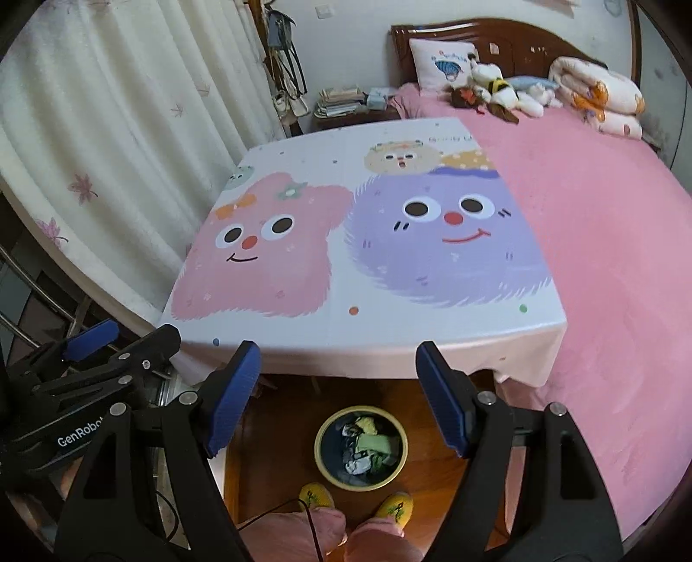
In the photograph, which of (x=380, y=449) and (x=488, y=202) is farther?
(x=380, y=449)

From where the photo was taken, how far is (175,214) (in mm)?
571

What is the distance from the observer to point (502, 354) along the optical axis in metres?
0.313

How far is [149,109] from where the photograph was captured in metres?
0.436

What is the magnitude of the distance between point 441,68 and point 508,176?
0.866 meters

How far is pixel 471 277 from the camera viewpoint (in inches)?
13.36

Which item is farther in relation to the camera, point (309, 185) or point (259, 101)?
point (259, 101)

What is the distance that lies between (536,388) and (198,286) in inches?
25.79

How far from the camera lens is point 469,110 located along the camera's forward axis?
970 millimetres

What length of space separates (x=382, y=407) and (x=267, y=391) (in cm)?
44.1

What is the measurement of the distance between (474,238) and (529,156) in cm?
65.6

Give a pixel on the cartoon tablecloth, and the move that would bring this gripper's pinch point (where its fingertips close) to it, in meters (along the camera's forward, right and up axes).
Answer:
(359,242), offset (0.295, 0.030, 0.082)

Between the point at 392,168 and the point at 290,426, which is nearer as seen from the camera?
the point at 392,168

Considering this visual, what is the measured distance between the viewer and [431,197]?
454 millimetres

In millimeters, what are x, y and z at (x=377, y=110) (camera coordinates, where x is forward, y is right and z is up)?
(1221, 197, 845)

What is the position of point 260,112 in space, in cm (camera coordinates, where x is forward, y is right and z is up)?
(100.8, -35.8, 71.0)

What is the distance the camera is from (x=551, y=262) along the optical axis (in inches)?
17.85

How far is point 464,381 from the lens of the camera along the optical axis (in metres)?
0.088
